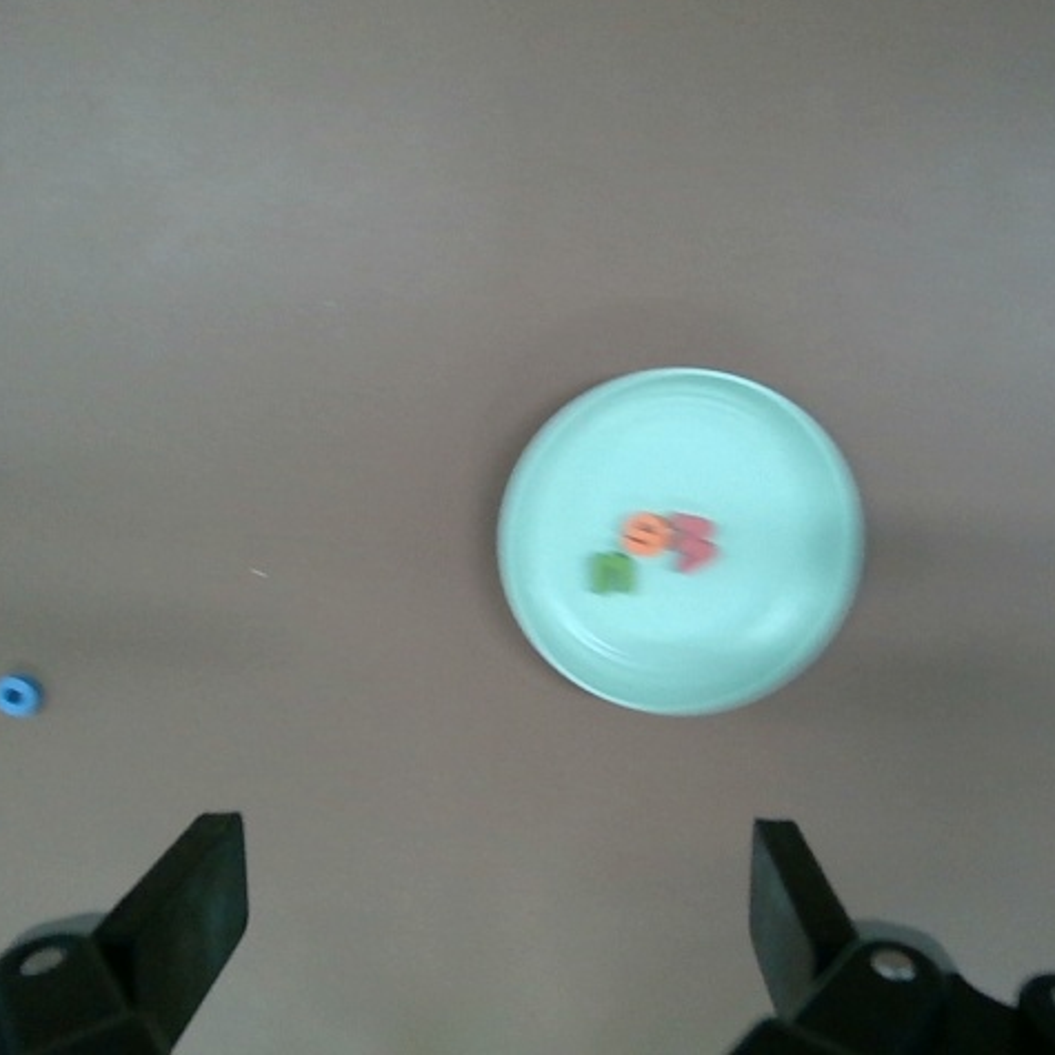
The blue plate @ (x=682, y=520) has a width of 7.9 inches.
